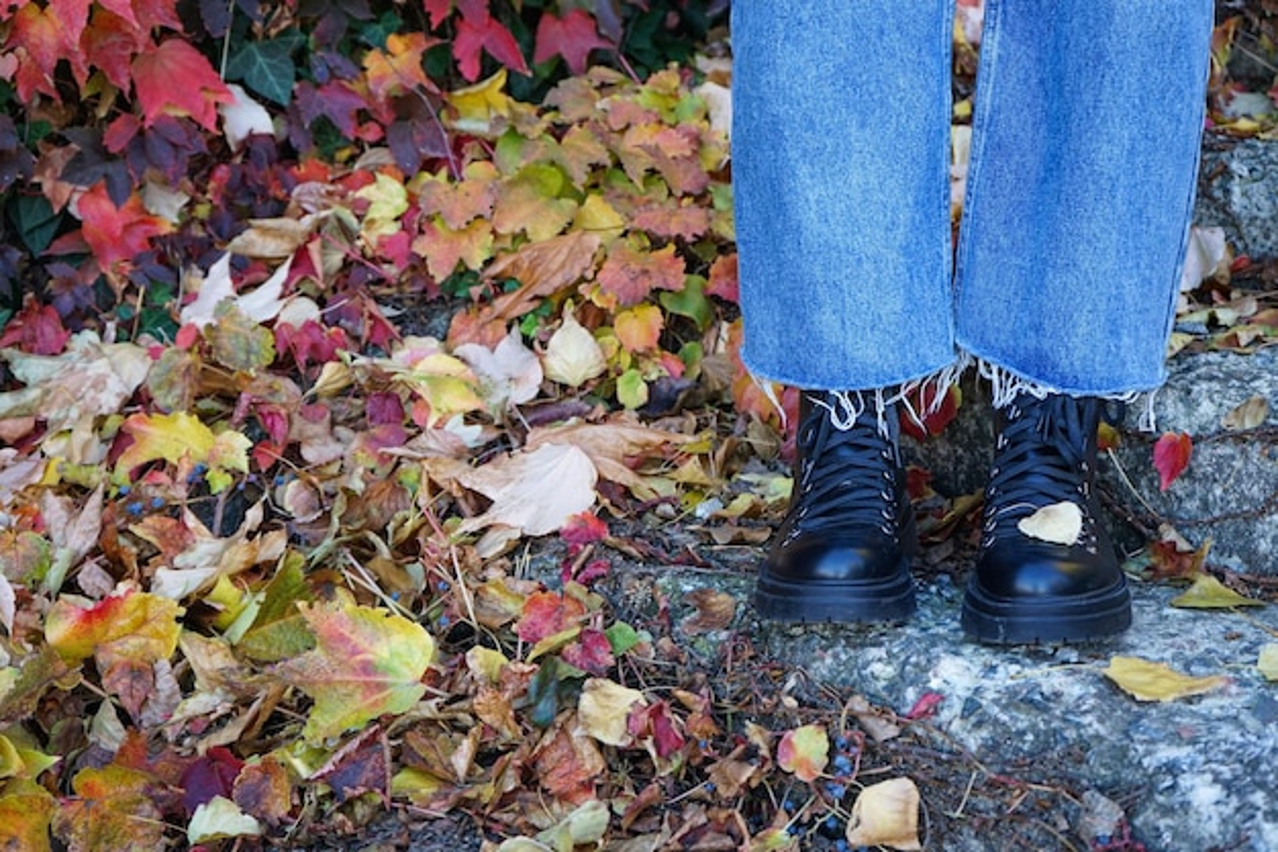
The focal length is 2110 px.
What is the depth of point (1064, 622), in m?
1.32
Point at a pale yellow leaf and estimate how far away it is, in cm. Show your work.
Position in the image: (533, 489)
Edge pixels: (458, 528), (597, 475)
Apparent span = √((597 - 458)² + (528 - 475)²) = 149 px
Physical span ≈ 11.1 cm
Distance from the camera = focal length · physical span / apparent span = 2110 · 11.1 / 149 = 157.2 cm
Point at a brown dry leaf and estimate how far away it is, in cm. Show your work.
Position in the image: (611, 446)
Edge pixels: (529, 436), (689, 442)
Apparent span = √((689 - 529)² + (442 - 436)²) = 160 px
Physical span ≈ 12.4 cm
Distance from the camera = focal length · physical span / apparent span = 2110 · 12.4 / 160 = 163.5 cm
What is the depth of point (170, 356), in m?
1.77
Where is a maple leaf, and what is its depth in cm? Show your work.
Position in the image: (358, 667)
Edge pixels: (307, 693), (425, 632)
Apparent span = √((425 - 307)² + (693 - 632)²) = 133 px
Physical span ≈ 8.6 cm
Distance from the camera = focal length · physical span / apparent span = 2110 · 8.6 / 133 = 136.4 cm
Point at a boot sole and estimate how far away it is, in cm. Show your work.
Position in the image: (1046, 618)
Edge pixels: (962, 620), (1129, 613)
Apparent span = √((1129 - 962)² + (620 - 613)²) = 167 px
Physical span ≈ 10.5 cm
Distance from the camera = focal length · physical span / apparent span = 2110 · 10.5 / 167 = 132.7 cm
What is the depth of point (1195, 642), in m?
1.34
